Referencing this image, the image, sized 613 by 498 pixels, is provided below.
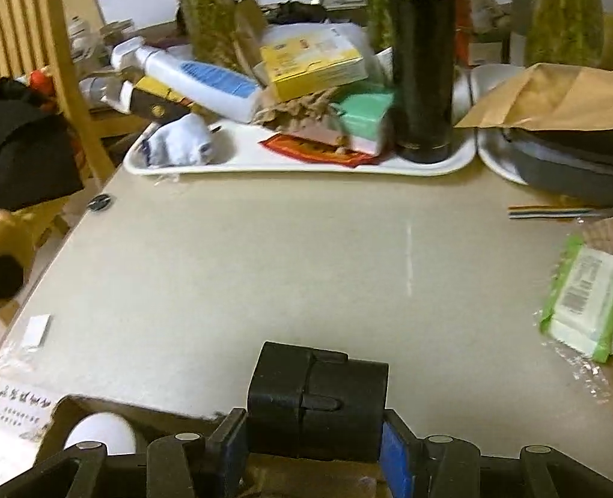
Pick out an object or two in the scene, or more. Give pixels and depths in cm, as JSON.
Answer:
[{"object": "black flask", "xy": [422, 51], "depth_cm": 38.4}, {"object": "white tray", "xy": [269, 164], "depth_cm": 48.4}, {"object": "black boxy case", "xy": [318, 403], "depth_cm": 12.6}, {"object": "beige table", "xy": [320, 268], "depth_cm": 39.0}]

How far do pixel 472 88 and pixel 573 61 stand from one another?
0.148 meters

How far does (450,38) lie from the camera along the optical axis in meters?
0.373

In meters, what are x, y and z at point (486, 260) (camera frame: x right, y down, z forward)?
(0.155, 0.007, 0.367)

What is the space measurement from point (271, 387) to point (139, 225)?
39.4cm

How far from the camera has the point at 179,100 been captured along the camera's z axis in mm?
561

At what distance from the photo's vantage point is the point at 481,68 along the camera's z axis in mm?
599

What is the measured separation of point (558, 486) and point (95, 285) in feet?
1.456

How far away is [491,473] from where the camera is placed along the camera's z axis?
0.264 ft

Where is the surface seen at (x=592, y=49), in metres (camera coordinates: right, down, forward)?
(0.354, -0.267, 0.446)

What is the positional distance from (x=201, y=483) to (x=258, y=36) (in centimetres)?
58.9

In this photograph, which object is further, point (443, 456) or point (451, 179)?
point (451, 179)

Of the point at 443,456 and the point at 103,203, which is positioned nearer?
the point at 443,456

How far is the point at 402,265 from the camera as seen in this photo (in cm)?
37.8

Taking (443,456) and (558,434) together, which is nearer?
(443,456)

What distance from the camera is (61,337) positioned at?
38.3 centimetres

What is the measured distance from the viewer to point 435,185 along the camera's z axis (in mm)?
444

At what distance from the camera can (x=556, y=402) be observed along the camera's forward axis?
0.268 metres
